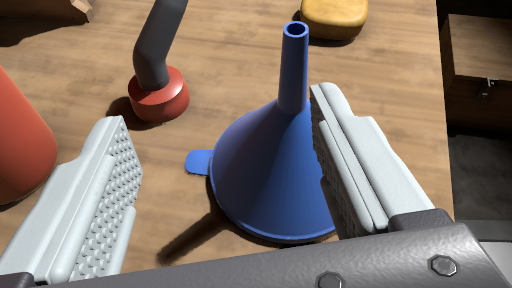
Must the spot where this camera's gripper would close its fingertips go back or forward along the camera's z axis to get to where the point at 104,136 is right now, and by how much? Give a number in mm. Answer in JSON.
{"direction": "back", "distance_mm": 20}

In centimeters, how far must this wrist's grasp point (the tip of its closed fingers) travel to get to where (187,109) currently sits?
17.6

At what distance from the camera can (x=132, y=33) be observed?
15.11 inches

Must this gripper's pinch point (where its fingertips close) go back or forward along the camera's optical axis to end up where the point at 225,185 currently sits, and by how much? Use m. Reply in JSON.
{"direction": "forward", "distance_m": 0.106}

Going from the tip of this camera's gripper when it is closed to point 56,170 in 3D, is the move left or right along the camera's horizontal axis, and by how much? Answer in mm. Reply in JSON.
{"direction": "left", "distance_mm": 47}

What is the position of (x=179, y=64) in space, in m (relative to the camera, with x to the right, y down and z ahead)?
(-0.070, -0.073, 0.355)

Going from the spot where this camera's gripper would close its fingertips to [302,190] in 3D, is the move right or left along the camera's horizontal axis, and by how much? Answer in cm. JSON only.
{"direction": "right", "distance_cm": 4.2}

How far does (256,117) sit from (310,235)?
83 millimetres

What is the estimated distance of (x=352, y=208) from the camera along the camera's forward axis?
9.0 centimetres

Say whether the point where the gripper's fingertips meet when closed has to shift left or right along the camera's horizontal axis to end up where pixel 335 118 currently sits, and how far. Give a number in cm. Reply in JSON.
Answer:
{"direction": "right", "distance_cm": 3.9}

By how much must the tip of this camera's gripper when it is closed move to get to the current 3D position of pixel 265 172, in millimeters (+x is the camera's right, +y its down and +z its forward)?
(19, 23, 83)

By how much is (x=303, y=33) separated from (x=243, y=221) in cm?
12.9

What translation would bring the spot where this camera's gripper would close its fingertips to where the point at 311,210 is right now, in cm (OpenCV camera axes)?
(4.8, 4.7, 8.8)

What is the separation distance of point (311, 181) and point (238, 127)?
6.6 cm

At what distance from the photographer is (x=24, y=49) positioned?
0.38 meters

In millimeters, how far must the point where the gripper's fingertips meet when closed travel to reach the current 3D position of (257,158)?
87

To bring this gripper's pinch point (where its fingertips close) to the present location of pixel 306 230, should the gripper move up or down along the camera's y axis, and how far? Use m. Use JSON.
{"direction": "down", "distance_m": 0.060}

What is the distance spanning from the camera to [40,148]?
272 millimetres

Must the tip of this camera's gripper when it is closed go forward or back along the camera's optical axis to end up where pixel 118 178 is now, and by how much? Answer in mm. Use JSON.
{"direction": "back", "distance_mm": 21}

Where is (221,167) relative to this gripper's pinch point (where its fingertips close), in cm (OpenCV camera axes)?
(-1.0, 2.1, 11.3)
